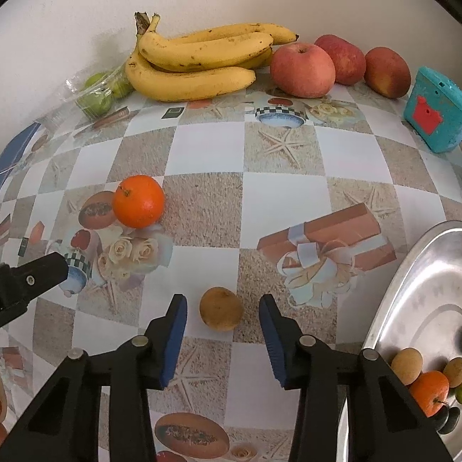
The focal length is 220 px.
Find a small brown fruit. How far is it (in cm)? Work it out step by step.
Location: (220, 309)
Edges: (199, 302), (242, 316)
Apparent span = sqrt((242 - 199)**2 + (316 - 302)**2) = 45 px
Physical span ~ 2.6 cm
Distance = focal length * physical span / apparent span = 220 * 2.6 / 45 = 12.7 cm
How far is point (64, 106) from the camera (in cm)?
20.6
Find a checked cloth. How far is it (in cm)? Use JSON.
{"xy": [207, 152], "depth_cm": 17.7}
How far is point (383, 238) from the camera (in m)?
0.129
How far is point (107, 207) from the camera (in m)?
0.179
